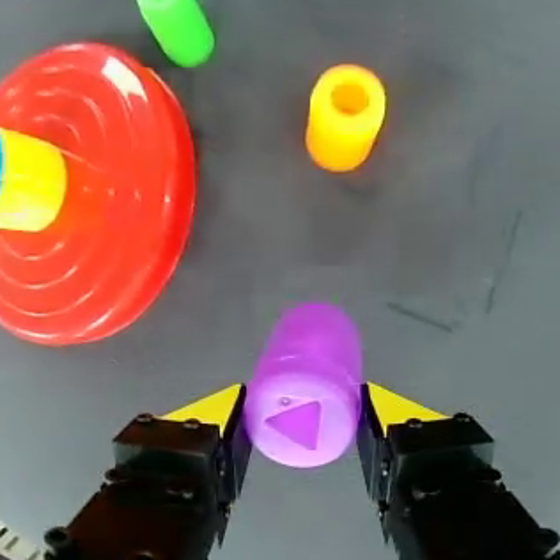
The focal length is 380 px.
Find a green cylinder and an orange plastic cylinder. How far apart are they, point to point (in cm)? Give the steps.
Green cylinder: at (174, 18), depth ≈ 13.6 cm
Orange plastic cylinder: at (348, 96), depth ≈ 13.2 cm
Gap in the image plane ≈ 8.9 cm
Depth gap = 13.6 - 13.2 = 0.4 cm
Distance = √(gap in the image plane² + depth gap²) = √(8.9² + 0.4²) = 8.9 cm
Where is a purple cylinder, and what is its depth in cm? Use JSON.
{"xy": [305, 399], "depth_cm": 7.8}
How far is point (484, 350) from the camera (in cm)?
18.3
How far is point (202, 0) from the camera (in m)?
0.175
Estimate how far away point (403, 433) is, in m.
0.080
